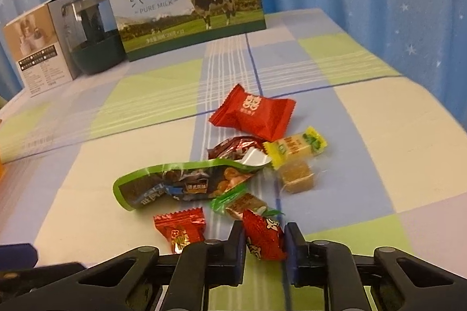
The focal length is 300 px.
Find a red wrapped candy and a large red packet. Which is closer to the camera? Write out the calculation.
Red wrapped candy: pixel (263, 237), depth ≈ 13.3 cm
Large red packet: pixel (253, 116), depth ≈ 26.1 cm
Comparison: 13.3 < 26.1
Closer: red wrapped candy
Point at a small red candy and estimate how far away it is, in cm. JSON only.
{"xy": [181, 229], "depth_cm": 18.0}
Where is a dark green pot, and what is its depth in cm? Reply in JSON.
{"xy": [94, 40], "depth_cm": 50.4}
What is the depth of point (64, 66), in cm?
51.0
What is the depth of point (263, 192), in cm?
21.8
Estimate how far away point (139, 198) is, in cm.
20.1
